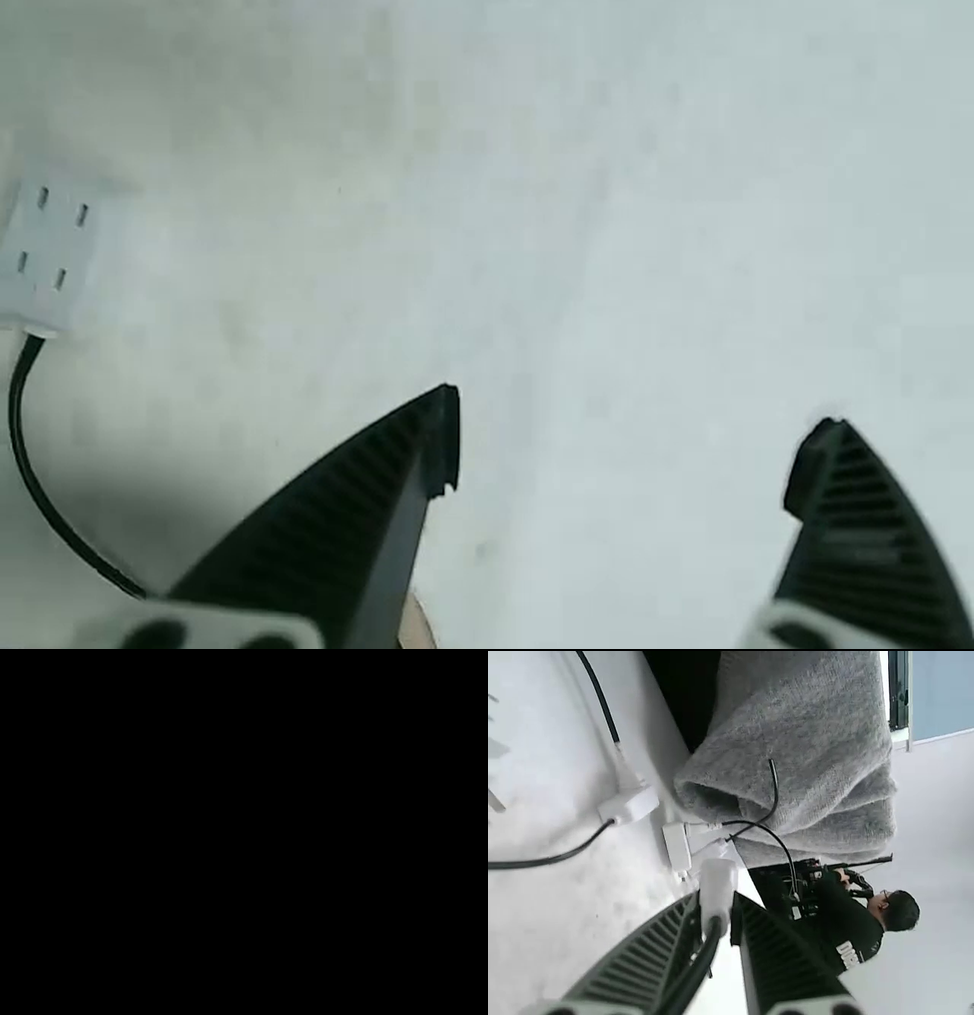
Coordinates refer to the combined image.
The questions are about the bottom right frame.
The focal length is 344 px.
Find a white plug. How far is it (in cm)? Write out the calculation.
Location: (718, 879)
Edges: (699, 896), (732, 897)
Size in pixels = sqrt((732 - 699)^2 + (897 - 896)^2) = 33 px
Real size: about 1.2 cm
Depth = focal length * real size / size in pixels = 344 * 1.2 / 33 = 12.5 cm
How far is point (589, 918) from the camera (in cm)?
21.7
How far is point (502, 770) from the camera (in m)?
0.177
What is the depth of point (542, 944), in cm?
18.3
